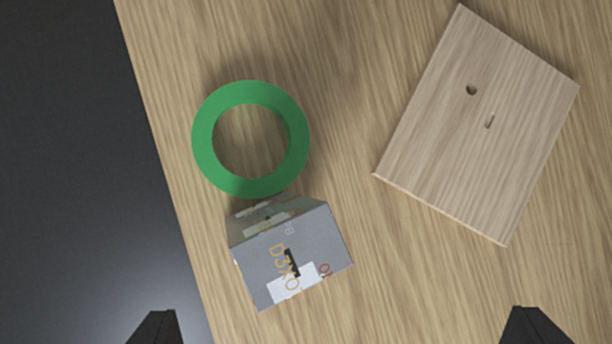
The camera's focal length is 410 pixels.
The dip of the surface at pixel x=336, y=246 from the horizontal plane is 0°.
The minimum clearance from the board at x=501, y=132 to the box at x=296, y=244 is 9.2 cm.
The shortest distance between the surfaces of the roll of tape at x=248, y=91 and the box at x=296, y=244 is 0.4 cm.
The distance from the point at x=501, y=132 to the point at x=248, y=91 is 28.7 cm.
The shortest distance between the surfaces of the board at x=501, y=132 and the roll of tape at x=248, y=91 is 7.6 cm.
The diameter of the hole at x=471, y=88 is 1.4 cm.
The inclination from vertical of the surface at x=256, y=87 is 90°.
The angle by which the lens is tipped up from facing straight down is 12°.
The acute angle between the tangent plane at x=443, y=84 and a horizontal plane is 0°.
